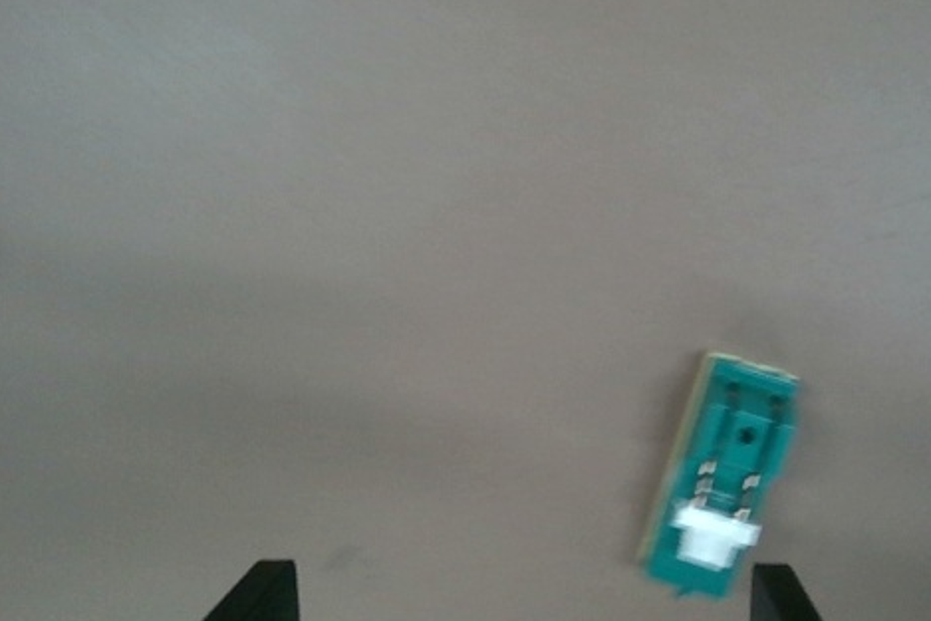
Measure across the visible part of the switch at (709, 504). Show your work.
Real size ≈ 12.1 cm
Edge pixels: (679, 592), (758, 365)
Size in the image = sqrt((758 - 679)^2 + (592 - 365)^2) = 240 px
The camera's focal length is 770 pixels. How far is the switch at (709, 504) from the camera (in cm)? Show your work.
Distance from the camera = focal length * real size / size in the image = 770 * 12.1 / 240 = 38.8 cm
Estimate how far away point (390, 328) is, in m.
0.411
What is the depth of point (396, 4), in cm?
39.4
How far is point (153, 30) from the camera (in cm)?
40.1
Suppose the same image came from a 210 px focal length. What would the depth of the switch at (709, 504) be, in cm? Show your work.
Distance from the camera = focal length * real size / size in the image = 210 * 12.1 / 240 = 10.6 cm
